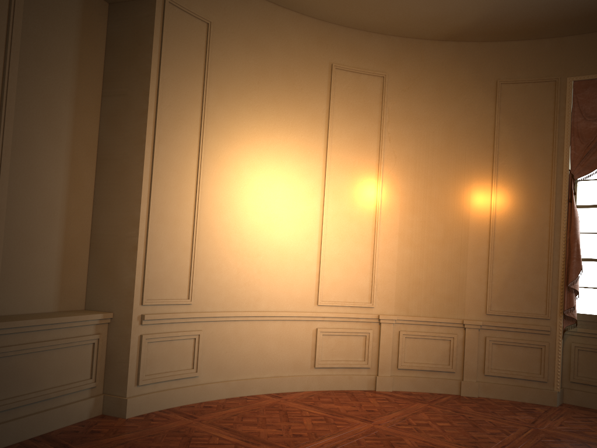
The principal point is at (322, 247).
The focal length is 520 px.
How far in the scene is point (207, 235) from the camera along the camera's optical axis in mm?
5170

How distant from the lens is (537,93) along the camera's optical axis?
20.0ft

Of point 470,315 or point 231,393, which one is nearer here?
point 231,393

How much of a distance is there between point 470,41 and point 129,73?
4016 millimetres

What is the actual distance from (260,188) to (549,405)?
13.2 ft

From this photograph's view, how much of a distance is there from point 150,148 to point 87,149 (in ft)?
1.87

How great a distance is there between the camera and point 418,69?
6.31m

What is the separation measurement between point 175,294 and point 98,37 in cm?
245

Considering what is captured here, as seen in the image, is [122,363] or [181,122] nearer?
[122,363]

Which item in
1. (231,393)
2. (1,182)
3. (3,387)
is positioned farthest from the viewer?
(231,393)

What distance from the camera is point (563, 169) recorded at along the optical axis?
5948mm

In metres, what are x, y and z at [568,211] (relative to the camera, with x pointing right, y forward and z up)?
(2.80, 5.88, 0.41)

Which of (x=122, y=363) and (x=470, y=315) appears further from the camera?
(x=470, y=315)

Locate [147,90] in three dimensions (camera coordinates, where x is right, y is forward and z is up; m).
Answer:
(-1.56, 4.60, 1.40)

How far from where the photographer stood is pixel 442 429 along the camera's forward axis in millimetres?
4700

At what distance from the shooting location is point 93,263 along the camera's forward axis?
15.4 feet

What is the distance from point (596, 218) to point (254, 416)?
14.4ft

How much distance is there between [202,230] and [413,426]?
274 cm

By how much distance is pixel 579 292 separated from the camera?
6.01 m

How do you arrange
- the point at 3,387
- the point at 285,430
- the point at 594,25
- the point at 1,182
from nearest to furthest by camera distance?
the point at 1,182, the point at 3,387, the point at 285,430, the point at 594,25

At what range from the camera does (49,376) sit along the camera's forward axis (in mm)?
4014

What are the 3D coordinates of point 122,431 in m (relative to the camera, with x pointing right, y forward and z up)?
(-1.59, 4.11, -1.46)

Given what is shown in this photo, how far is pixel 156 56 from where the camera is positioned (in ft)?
15.2
